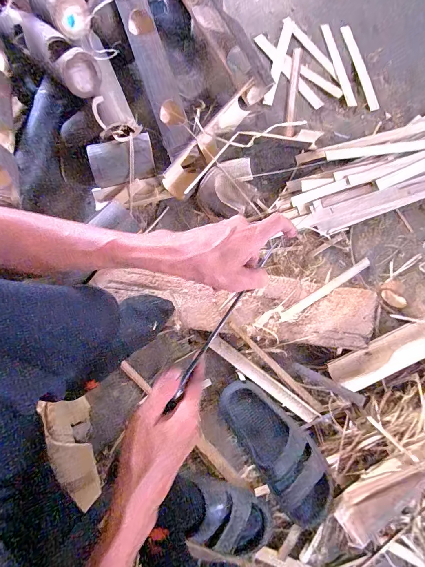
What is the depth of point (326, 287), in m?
0.603
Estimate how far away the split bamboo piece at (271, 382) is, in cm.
58.3
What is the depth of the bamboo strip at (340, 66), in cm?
73.0
